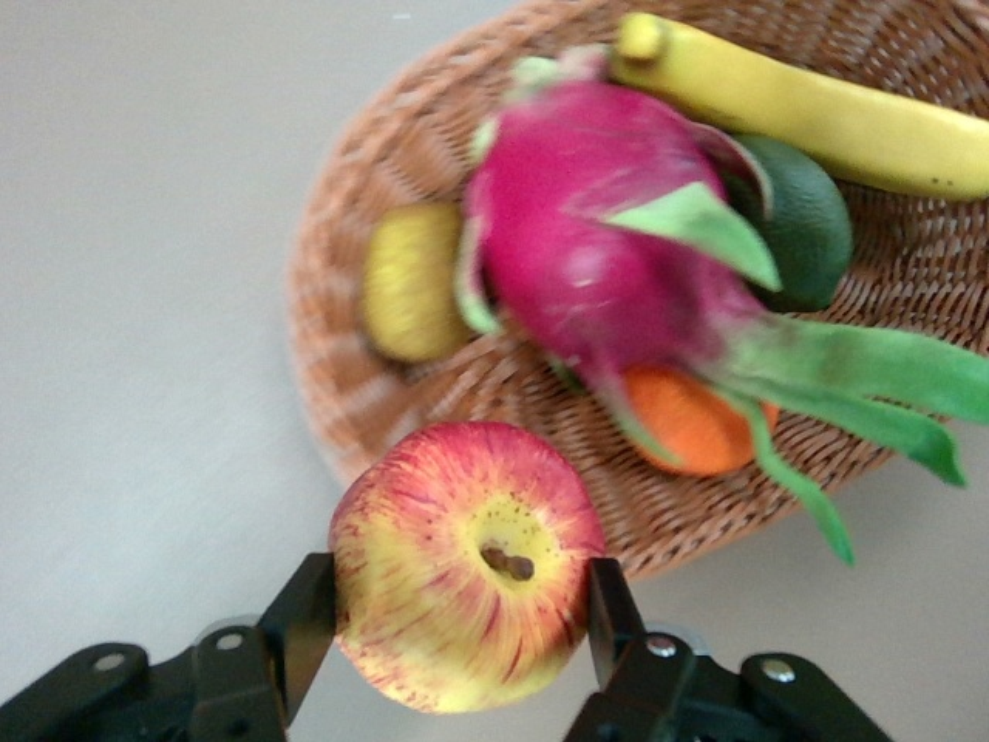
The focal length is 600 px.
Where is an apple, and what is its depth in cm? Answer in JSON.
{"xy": [465, 537], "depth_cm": 13.9}
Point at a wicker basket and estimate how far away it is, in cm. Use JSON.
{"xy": [918, 277], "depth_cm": 29.6}
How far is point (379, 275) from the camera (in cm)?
24.3
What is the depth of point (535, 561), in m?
0.144
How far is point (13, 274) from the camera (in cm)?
29.4
